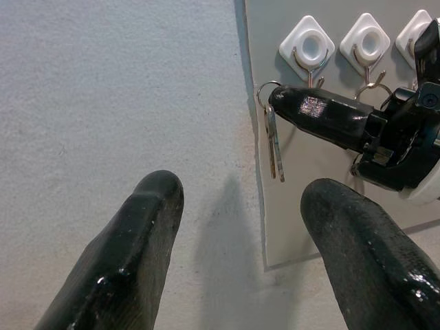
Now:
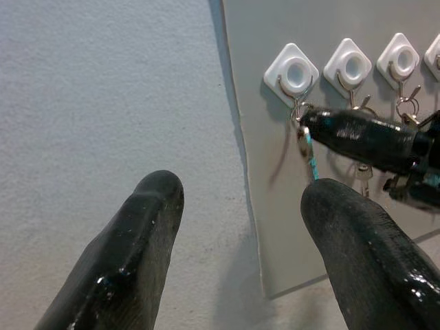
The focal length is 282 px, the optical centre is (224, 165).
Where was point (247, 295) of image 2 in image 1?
[251, 262]
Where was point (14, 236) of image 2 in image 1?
[40, 184]
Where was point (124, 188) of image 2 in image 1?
[140, 148]
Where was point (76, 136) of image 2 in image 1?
[99, 95]
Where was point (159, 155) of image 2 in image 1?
[174, 119]
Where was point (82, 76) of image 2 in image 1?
[106, 38]
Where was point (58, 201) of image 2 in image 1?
[80, 154]
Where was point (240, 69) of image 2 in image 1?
[256, 40]
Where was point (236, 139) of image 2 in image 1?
[249, 109]
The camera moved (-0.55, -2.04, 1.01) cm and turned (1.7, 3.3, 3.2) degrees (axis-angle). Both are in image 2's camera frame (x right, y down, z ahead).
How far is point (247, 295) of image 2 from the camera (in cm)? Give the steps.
Match in image 1: (251, 262)
Lens distortion: small
With the camera's turn undone = (251, 262) rotated by (-1.7, -3.3, -3.2) degrees = (241, 270)
Disparity in y = 270 - 295 = -25 px
Pixels from centre = 270 - 165 = 105 px
Depth = (focal length * move down - pixels from centre * move ahead) / disparity = (282 * (-2.04) - 105 * 1.01) / (-25) = (-575.28 - 106.05) / (-25) = -681.33 / (-25) = 27.3 cm
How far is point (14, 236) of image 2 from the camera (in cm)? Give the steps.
Match in image 1: (40, 184)
Lens distortion: small
With the camera's turn undone = (40, 184) rotated by (-1.7, -3.3, -3.2) degrees = (17, 205)
Disparity in y = 205 - 236 = -31 px
Pixels from centre = 205 - 165 = 40 px
Depth = (focal length * move down - pixels from centre * move ahead) / disparity = (282 * (-2.04) - 40 * 1.01) / (-31) = (-575.28 - 40.4) / (-31) = -615.68 / (-31) = 19.9 cm
